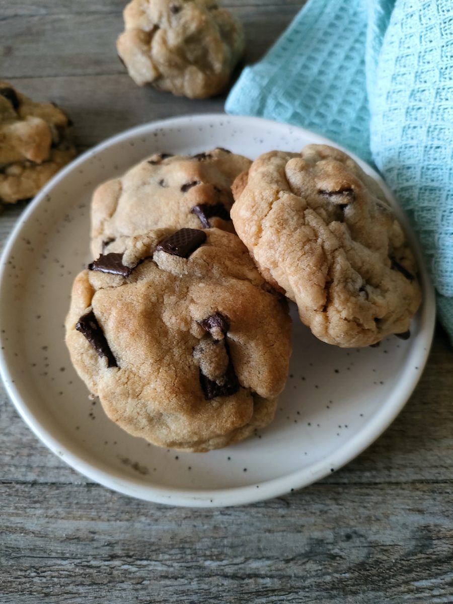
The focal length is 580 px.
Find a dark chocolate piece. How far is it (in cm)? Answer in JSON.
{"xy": [223, 387], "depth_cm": 22.1}
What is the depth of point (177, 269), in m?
0.226
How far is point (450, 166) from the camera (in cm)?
23.5
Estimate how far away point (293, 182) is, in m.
0.226
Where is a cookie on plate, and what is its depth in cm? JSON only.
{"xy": [180, 338], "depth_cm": 21.9}
